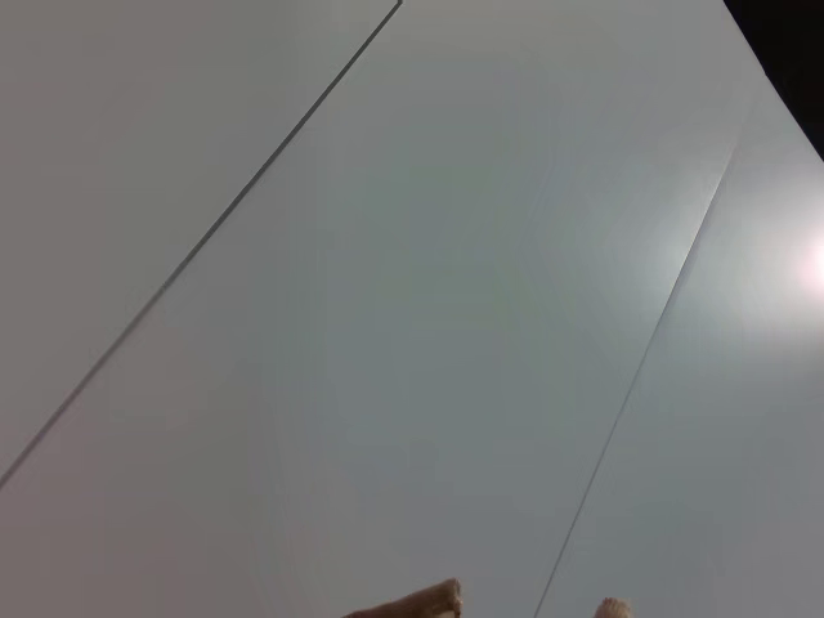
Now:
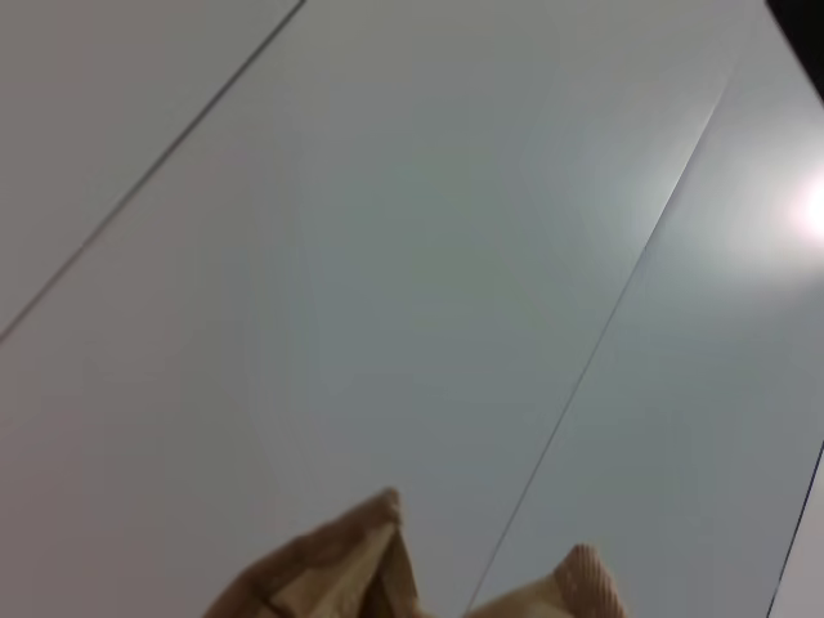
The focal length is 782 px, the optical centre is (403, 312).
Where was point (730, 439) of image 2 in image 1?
[758, 507]
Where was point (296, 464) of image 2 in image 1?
[323, 556]
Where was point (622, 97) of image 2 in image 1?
[628, 173]
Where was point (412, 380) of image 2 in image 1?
[435, 464]
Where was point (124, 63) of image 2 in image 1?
[150, 175]
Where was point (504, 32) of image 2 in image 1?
[510, 120]
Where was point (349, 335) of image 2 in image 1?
[371, 422]
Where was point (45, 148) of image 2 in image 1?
[77, 260]
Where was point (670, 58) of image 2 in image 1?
[672, 133]
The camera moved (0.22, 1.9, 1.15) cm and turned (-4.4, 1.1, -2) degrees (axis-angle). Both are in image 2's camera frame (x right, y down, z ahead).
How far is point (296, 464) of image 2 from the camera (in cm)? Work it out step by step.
Match in image 1: (323, 556)
Lens distortion: small
With the camera's turn undone = (323, 556) rotated by (4.4, -1.1, 2) degrees = (302, 489)
Disparity in y = 489 - 464 = 25 px
Pixels from centre = 489 - 312 = 177 px
Depth = (focal length * move down - pixels from centre * move ahead) / disparity = (782 * 1.9 - 177 * 1.15) / 25 = (1485.8 - 203.55) / 25 = 1282.25 / 25 = 51.3 cm
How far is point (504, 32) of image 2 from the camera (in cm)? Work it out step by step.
Match in image 1: (510, 120)
Lens distortion: small
With the camera's turn undone = (510, 120) rotated by (4.4, -1.1, 2) degrees = (505, 59)
Disparity in y = 59 - 32 = 27 px
Pixels from centre = 59 - 312 = -253 px
Depth = (focal length * move down - pixels from centre * move ahead) / disparity = (782 * 1.9 - (-253) * 1.15) / 27 = (1485.8 - (-290.95)) / 27 = 1776.75 / 27 = 65.8 cm
